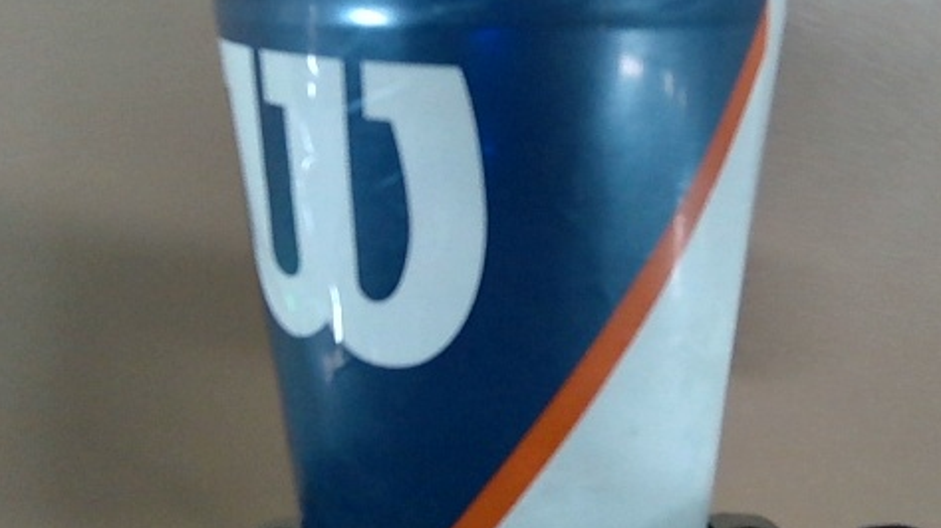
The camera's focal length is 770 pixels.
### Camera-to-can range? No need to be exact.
8cm

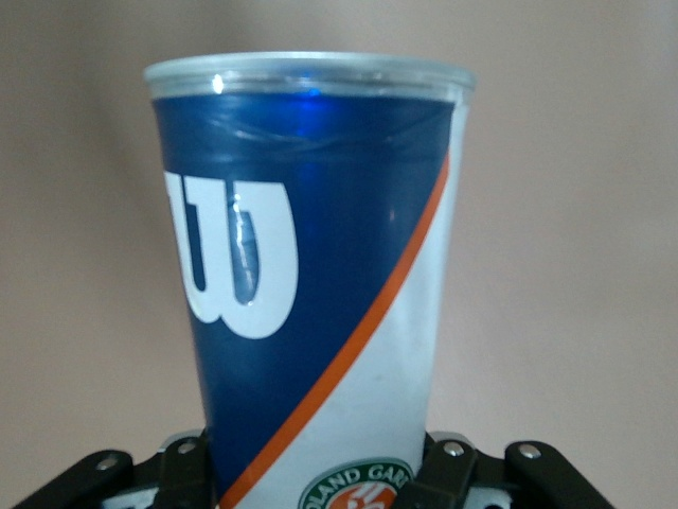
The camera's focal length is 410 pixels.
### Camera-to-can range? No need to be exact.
8cm

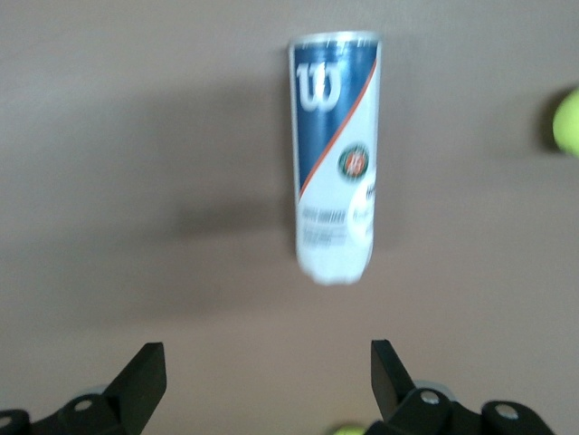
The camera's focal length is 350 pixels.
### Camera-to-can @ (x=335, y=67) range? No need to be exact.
25cm

